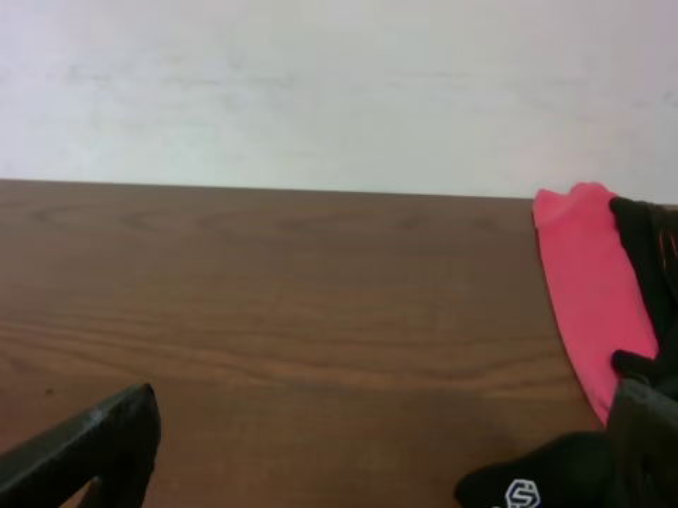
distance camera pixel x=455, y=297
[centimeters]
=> around 40.6 centimeters
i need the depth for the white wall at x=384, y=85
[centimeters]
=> around 52.2 centimeters
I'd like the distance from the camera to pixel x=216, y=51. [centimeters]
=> around 53.9 centimeters
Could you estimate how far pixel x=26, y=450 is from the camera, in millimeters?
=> around 71 millimeters
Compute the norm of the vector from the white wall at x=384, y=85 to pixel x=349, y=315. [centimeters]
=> around 28.3 centimeters
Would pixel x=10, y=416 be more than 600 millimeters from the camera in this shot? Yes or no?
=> no
